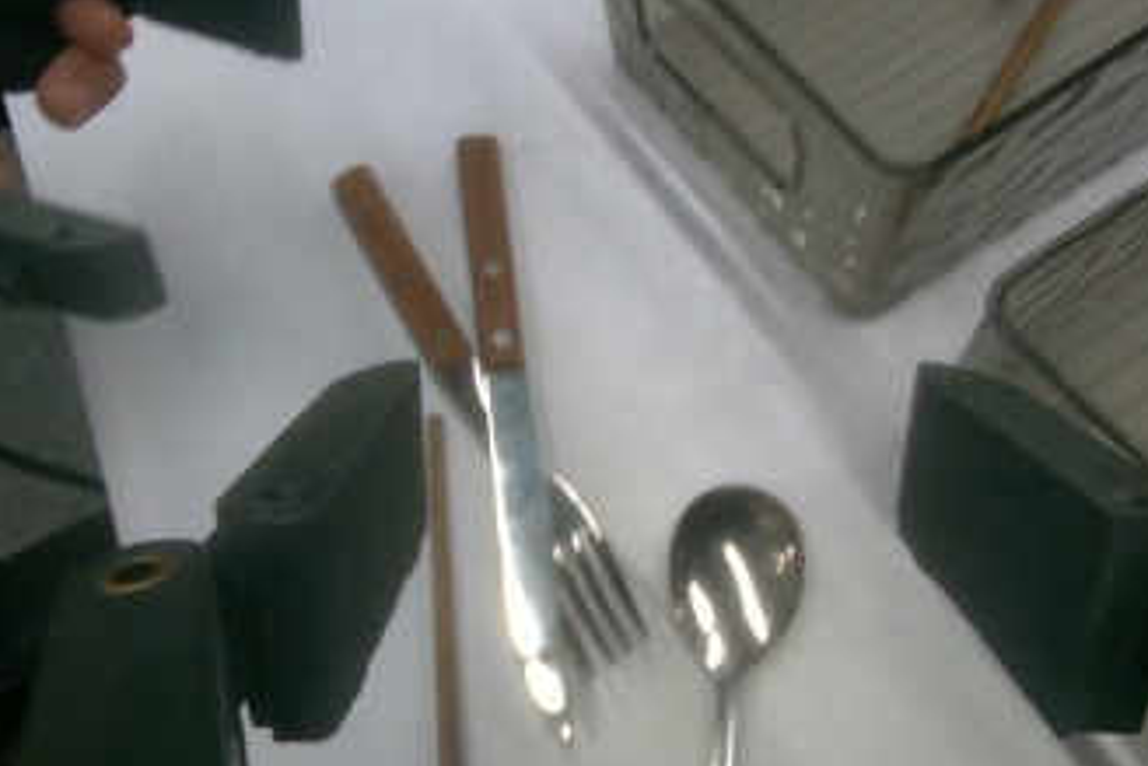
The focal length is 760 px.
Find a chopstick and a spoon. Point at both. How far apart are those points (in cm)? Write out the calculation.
Chopstick: at (449, 680), depth ~ 21.5 cm
Spoon: at (736, 568), depth ~ 21.5 cm
Offset across the image ~ 8.7 cm
Depth offset = 21.5 - 21.5 = 0.0 cm
Total distance = sqrt(offset across the image**2 + depth offset**2) = sqrt(8.7**2 + 0.0**2) = 8.7 cm
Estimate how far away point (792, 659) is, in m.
0.204
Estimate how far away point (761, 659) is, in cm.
20.5
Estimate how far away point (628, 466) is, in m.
0.233
